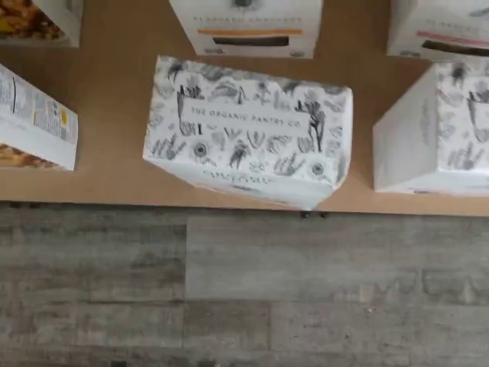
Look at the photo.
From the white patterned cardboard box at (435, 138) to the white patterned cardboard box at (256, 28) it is 0.19 m.
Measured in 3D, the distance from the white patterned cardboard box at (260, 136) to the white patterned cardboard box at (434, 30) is 0.22 m.
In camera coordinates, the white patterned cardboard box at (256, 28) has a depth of 0.40 m.
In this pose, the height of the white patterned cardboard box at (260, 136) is 0.19 m.
